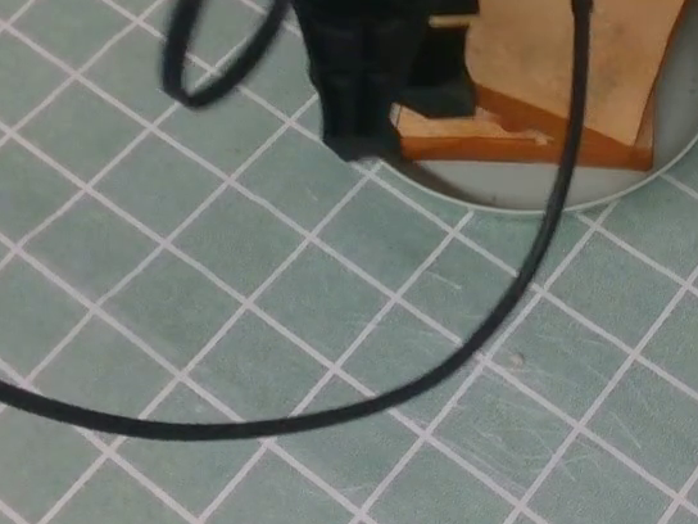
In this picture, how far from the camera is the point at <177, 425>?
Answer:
Roughly 48.6cm.
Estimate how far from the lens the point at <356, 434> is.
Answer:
Roughly 47.8cm.
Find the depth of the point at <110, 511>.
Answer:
Roughly 47.9cm.
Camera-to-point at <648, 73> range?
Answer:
Roughly 49.1cm.
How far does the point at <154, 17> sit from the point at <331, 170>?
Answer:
Roughly 12.8cm.
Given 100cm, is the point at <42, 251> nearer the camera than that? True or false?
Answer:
True.
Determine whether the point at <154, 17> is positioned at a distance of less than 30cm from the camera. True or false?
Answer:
False.
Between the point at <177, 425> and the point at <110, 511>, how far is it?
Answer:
Roughly 4.1cm.
